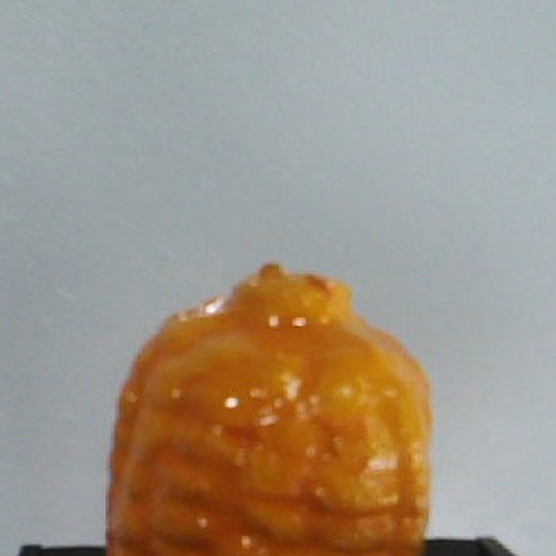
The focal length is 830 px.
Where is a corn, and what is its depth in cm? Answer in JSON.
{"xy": [272, 476], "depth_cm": 9.0}
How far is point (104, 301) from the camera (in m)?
0.196
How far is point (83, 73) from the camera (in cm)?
19.1
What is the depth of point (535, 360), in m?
0.193
